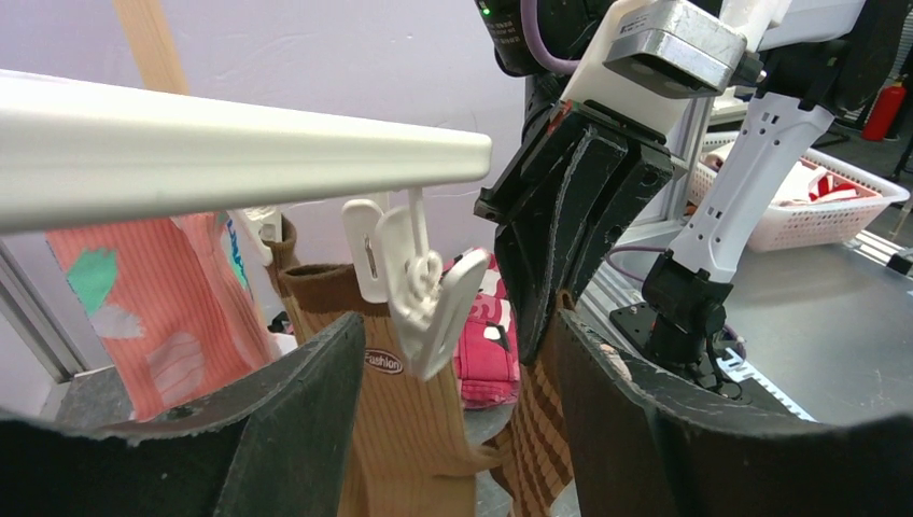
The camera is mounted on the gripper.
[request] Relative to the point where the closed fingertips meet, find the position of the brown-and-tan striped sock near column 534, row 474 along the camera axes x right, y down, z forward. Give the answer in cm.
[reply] (4.1, 9.9, 10.6)
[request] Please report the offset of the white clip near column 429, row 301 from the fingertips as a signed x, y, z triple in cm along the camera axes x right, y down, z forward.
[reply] (-1.1, -0.3, 2.9)
